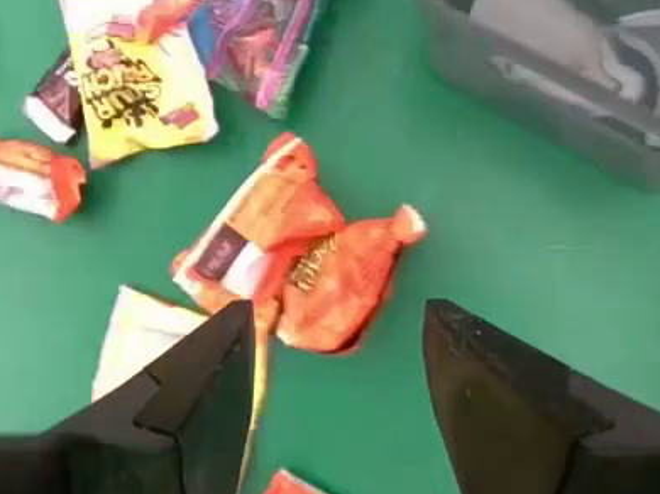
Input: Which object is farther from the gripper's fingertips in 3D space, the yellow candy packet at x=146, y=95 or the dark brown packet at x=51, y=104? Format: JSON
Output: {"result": "dark brown packet"}
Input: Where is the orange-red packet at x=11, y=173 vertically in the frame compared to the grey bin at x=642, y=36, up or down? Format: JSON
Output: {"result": "down"}
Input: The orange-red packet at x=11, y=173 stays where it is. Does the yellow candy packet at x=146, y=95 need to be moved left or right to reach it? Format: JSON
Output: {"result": "left"}
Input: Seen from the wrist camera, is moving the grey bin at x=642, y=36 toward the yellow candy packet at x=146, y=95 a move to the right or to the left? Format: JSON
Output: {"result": "left"}
